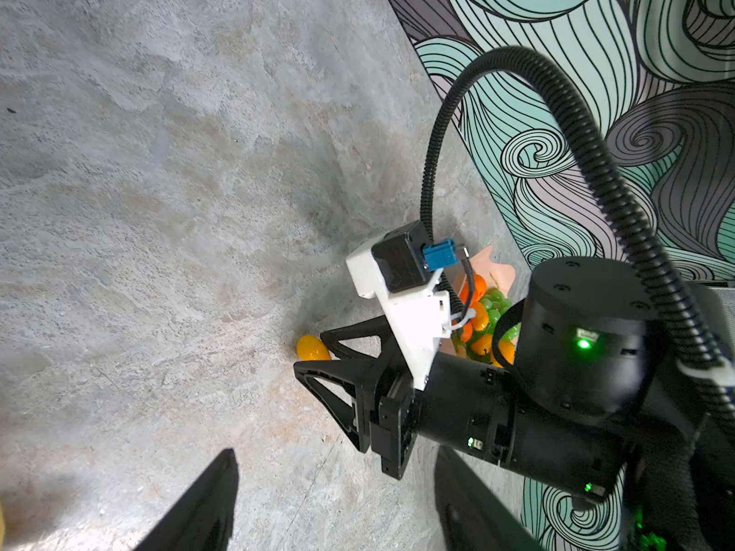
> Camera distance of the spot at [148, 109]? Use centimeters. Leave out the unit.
19.5
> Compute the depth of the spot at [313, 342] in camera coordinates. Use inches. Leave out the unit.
10.6
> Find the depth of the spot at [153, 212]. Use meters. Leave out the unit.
0.194
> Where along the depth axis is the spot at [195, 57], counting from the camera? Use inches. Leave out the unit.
8.7
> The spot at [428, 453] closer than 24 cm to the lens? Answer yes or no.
no
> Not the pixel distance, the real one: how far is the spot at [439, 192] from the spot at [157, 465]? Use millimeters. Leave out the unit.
459
